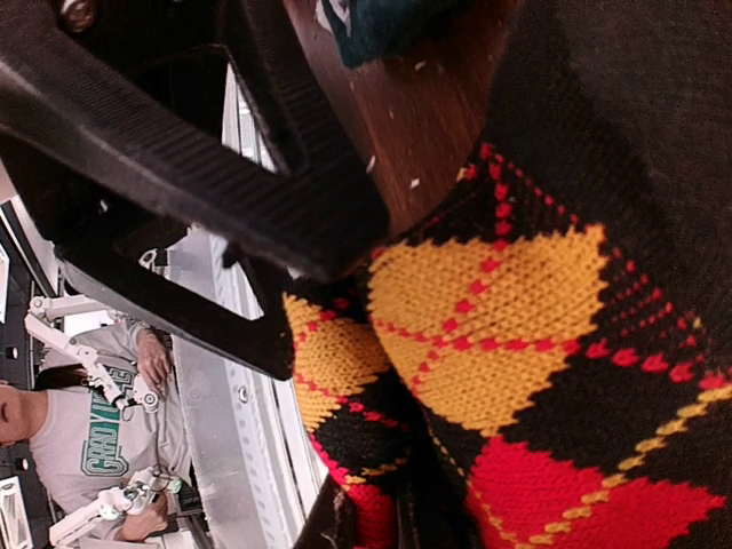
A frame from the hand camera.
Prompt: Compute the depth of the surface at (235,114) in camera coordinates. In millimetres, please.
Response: 233 mm

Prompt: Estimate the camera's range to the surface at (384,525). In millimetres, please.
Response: 69 mm

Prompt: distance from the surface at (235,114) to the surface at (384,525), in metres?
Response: 0.245 m

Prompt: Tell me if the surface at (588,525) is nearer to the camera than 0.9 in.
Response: no

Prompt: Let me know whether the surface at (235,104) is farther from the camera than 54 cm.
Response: no

